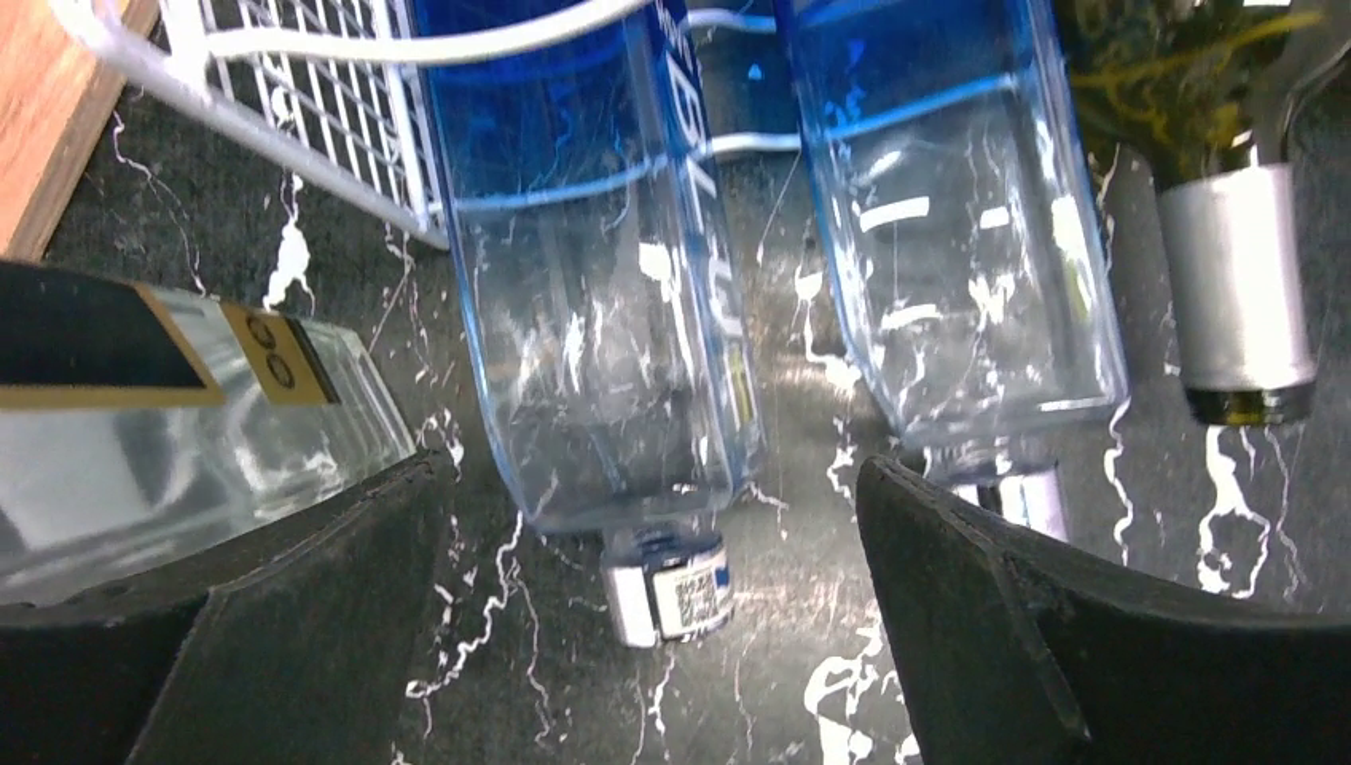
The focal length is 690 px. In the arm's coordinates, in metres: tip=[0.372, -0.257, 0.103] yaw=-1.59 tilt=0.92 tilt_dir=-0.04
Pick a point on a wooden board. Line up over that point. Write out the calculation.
Wooden board: pixel (58, 88)
Spot straight below the gripper: (652, 469)
Gap right in the picture ≈ -0.188 m
Gap up in the picture ≈ 0.115 m
Picture right, in the arm's axes = (cos(yaw), sin(yaw)) = (cos(-1.59), sin(-1.59)) = (-0.019, -1.000)
Picture up, in the arm's axes = (-sin(yaw), cos(yaw)) = (1.000, -0.019)
Move = gap right × picture right + gap up × picture up = -0.188 × (-0.019, -1.000) + 0.115 × (1.000, -0.019) = (0.119, 0.186) m
Goal = tip + move = (0.372, -0.257) + (0.119, 0.186) = (0.491, -0.071) m
Distance to move = √(0.119² + 0.186²) = 0.221 m
Lined up before moving (within 0.02 m)? 0.221 ≥ 0.02, so no
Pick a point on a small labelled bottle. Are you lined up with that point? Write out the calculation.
Small labelled bottle: pixel (199, 413)
Spot straight below the gripper: (652, 469)
Gap right in the picture ≈ -0.089 m
Gap up in the picture ≈ 0.012 m
Picture right, in the arm's axes = (cos(yaw), sin(yaw)) = (cos(-1.59), sin(-1.59)) = (-0.019, -1.000)
Picture up, in the arm's axes = (-sin(yaw), cos(yaw)) = (1.000, -0.019)
Move = gap right × picture right + gap up × picture up = -0.089 × (-0.019, -1.000) + 0.012 × (1.000, -0.019) = (0.014, 0.089) m
Goal = tip + move = (0.372, -0.257) + (0.014, 0.089) = (0.386, -0.168) m
Distance to move = √(0.014² + 0.089²) = 0.090 m
Lined up (within 0.02 m)? 0.090 ≥ 0.02, so no
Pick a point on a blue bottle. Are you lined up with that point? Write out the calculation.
Blue bottle: pixel (631, 338)
Spot straight below the gripper: (652, 469)
Gap right in the picture ≈ -0.005 m
Gap up in the picture ≈ 0.029 m
Picture right, in the arm's axes = (cos(yaw), sin(yaw)) = (cos(-1.59), sin(-1.59)) = (-0.019, -1.000)
Picture up, in the arm's axes = (-sin(yaw), cos(yaw)) = (1.000, -0.019)
Move = gap right × picture right + gap up × picture up = -0.005 × (-0.019, -1.000) + 0.029 × (1.000, -0.019) = (0.029, 0.004) m
Goal = tip + move = (0.372, -0.257) + (0.029, 0.004) = (0.401, -0.253) m
Distance to move = √(0.029² + 0.004²) = 0.029 m
Lined up (within 0.02 m)? 0.029 ≥ 0.02, so no
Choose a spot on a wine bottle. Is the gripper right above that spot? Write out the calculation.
Wine bottle: pixel (1198, 72)
Spot straight below the gripper: (652, 469)
Gap right in the picture ≈ 0.141 m
Gap up in the picture ≈ 0.100 m
Picture right, in the arm's axes = (cos(yaw), sin(yaw)) = (cos(-1.59), sin(-1.59)) = (-0.019, -1.000)
Picture up, in the arm's axes = (-sin(yaw), cos(yaw)) = (1.000, -0.019)
Move = gap right × picture right + gap up × picture up = 0.141 × (-0.019, -1.000) + 0.100 × (1.000, -0.019) = (0.097, -0.143) m
Goal = tip + move = (0.372, -0.257) + (0.097, -0.143) = (0.469, -0.400) m
Distance to move = √(0.097² + (-0.143)²) = 0.173 m
Lined up (within 0.02 m)? 0.173 ≥ 0.02, so no
